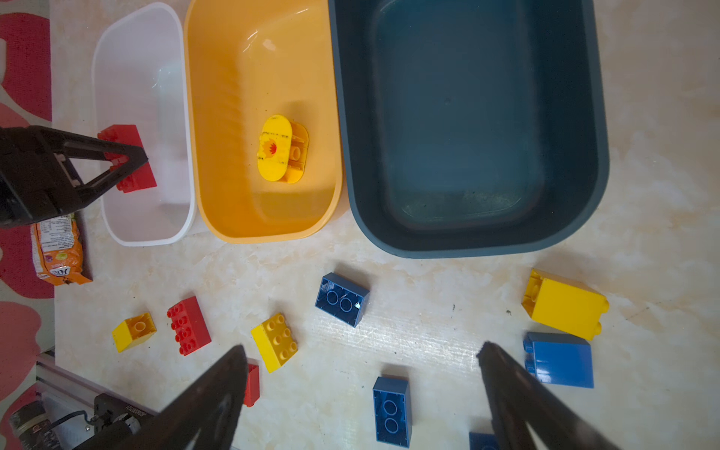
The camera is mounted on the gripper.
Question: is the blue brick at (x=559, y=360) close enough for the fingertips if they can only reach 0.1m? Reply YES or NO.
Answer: NO.

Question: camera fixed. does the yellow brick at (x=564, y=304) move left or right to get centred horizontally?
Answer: Left.

